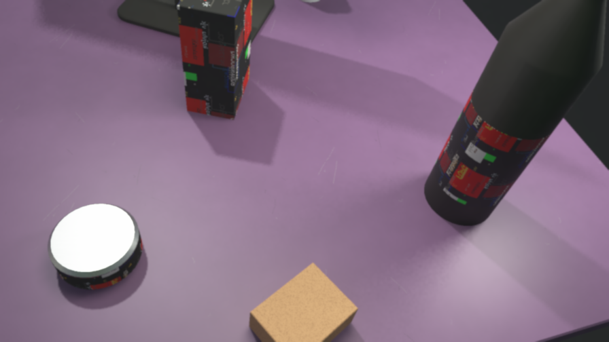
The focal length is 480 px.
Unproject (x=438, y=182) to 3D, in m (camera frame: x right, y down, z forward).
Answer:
(0.158, 0.014, 0.567)

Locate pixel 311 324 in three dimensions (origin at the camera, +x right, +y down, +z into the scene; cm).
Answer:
(0.7, 14.2, 44.4)

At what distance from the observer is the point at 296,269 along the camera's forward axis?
517mm

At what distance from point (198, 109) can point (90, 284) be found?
0.884 ft

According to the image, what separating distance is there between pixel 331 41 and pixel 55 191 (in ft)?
1.544

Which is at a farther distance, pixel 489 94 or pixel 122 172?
pixel 122 172

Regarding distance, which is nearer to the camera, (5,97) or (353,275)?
(353,275)

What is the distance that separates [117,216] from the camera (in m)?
0.492

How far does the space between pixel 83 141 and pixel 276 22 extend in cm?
37.2

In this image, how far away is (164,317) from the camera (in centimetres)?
46.8

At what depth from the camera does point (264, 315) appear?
1.455 feet

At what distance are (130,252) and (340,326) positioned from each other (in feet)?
0.713

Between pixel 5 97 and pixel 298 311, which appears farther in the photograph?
pixel 5 97

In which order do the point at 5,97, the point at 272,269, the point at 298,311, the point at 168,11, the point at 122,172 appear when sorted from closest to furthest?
the point at 298,311 → the point at 272,269 → the point at 122,172 → the point at 5,97 → the point at 168,11

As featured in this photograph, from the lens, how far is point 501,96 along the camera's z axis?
0.443m

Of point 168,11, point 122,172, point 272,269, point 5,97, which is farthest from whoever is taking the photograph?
point 168,11

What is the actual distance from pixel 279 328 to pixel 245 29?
0.361 meters

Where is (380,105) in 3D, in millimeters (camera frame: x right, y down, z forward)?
(112, -96, 701)

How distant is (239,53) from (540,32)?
338 mm

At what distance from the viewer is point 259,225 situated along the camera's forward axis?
547mm

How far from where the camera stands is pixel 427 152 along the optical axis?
652mm

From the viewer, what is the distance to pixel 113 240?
474 millimetres

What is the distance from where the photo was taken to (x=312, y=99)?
0.691 metres
